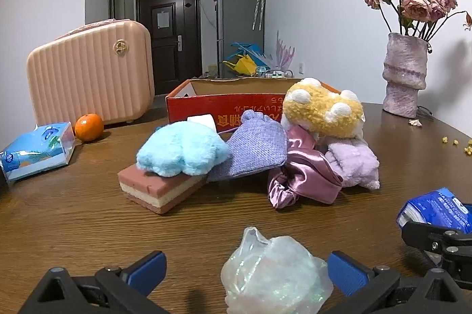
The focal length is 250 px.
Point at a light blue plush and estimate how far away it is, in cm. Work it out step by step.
Position in the image: (190, 148)
Edges: (139, 150), (228, 146)
Size in the image = √((228 - 139)² + (150 - 146)²) = 89 px
Physical size ≈ 9.2 cm
Distance from the camera = focal length × physical size / size in the image = 250 × 9.2 / 89 = 25.8 cm
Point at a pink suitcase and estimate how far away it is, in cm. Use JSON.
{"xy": [97, 69], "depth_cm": 41.9}
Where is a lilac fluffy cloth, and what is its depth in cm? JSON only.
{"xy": [351, 159], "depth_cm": 26.6}
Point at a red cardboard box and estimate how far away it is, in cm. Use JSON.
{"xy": [223, 99], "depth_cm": 40.4}
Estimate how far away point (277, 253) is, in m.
0.130
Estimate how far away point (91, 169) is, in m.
0.336
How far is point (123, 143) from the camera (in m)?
0.417
